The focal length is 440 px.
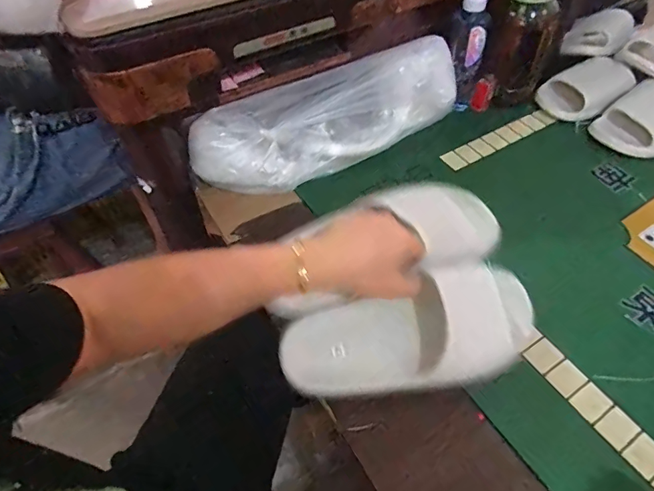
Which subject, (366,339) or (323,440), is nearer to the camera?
(366,339)

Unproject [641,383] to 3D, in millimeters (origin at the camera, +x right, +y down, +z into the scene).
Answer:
(328, 144, 454)

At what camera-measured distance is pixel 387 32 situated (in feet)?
2.107

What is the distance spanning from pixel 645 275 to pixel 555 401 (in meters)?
0.240

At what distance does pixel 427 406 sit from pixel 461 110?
21.62 inches

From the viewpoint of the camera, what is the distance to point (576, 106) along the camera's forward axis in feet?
2.504

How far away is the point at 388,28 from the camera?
0.640 metres

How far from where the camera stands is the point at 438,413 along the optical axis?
0.440 metres

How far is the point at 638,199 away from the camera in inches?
25.70

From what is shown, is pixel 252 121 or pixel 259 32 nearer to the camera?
pixel 259 32

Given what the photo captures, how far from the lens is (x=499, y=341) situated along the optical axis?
430 mm

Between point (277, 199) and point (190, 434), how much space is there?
330 millimetres

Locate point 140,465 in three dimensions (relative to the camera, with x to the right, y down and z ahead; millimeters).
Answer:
(-221, 261, 515)

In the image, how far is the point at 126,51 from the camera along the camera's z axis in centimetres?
46.8

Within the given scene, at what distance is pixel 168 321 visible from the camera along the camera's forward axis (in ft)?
1.269

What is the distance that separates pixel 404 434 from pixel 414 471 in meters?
0.034

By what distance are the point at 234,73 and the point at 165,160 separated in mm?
158

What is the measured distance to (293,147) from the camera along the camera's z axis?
2.092 ft

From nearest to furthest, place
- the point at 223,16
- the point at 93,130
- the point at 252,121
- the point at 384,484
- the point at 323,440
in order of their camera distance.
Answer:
the point at 384,484 → the point at 223,16 → the point at 252,121 → the point at 93,130 → the point at 323,440

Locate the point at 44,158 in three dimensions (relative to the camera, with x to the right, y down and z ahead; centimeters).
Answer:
(-42.8, -13.1, 65.9)

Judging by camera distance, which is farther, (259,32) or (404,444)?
(259,32)

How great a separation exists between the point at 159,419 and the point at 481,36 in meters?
0.726

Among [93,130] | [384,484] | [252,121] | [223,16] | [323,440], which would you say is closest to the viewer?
[384,484]
